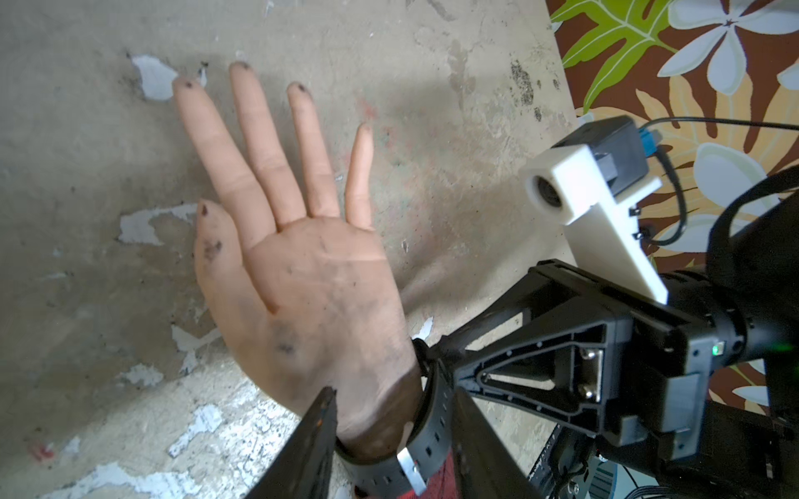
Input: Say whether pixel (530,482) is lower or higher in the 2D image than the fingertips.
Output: Lower.
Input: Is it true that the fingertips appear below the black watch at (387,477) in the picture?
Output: No.
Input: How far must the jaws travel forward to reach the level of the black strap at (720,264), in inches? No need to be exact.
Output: 3in.
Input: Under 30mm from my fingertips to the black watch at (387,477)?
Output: No.
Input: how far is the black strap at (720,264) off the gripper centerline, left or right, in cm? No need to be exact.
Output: 18cm to the right.
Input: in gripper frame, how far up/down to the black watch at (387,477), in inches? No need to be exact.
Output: 2in down.
